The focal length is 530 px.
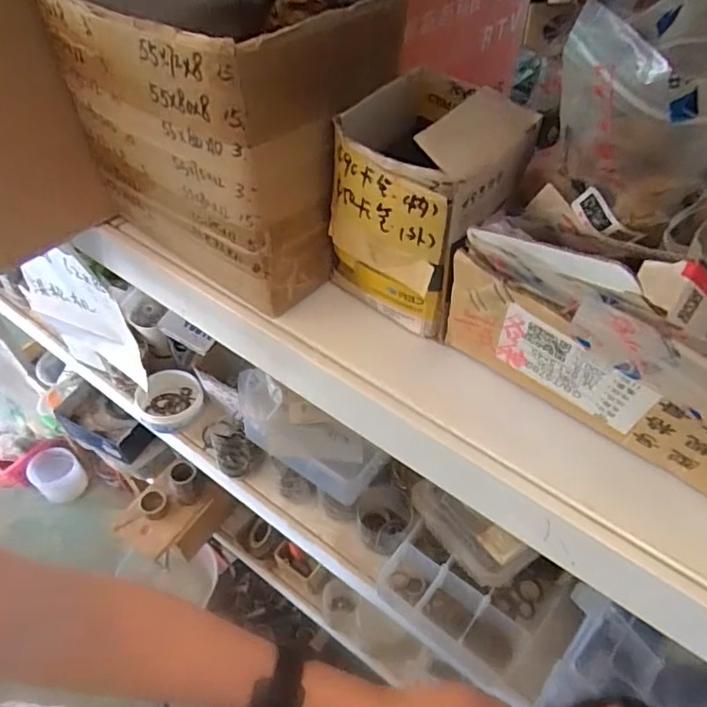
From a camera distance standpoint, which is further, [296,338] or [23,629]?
[296,338]

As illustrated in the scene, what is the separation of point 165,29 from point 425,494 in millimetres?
439

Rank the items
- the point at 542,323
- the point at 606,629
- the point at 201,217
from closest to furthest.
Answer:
the point at 542,323
the point at 201,217
the point at 606,629

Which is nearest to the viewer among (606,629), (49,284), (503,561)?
(606,629)

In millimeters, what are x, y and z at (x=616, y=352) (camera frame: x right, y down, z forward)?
(106, 0, 213)

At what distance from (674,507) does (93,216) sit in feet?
1.547

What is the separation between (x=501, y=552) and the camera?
50.2cm

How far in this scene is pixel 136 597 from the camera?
0.334 m

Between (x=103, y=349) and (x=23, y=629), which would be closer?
(x=23, y=629)

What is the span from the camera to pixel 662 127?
10.42 inches

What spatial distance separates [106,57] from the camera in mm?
317

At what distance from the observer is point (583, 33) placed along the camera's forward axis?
8.88 inches

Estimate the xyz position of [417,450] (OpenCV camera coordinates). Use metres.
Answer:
(0.042, 0.064, 0.345)

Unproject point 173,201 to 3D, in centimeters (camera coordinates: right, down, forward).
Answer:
(-12.3, -10.2, 37.9)

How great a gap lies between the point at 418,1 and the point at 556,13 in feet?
0.298

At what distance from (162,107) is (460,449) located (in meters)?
0.262

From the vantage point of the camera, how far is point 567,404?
1.071 feet

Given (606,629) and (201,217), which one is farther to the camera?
(606,629)

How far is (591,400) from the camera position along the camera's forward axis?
0.304 metres

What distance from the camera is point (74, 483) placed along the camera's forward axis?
1.435 metres

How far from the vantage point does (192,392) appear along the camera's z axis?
787mm

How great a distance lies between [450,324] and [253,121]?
16.7 centimetres

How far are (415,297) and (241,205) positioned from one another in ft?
0.408
